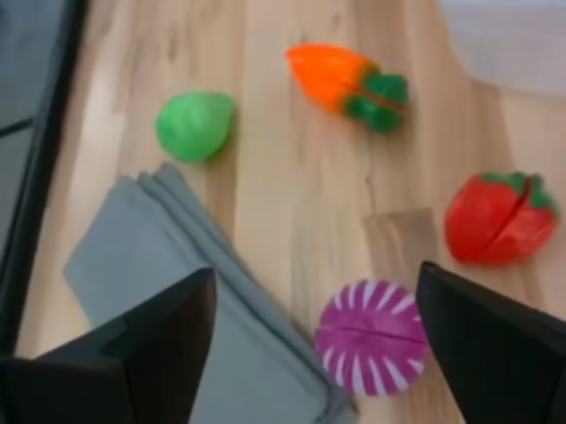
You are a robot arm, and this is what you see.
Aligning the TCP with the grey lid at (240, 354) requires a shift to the left.
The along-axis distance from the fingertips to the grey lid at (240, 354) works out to 8.3 centimetres.
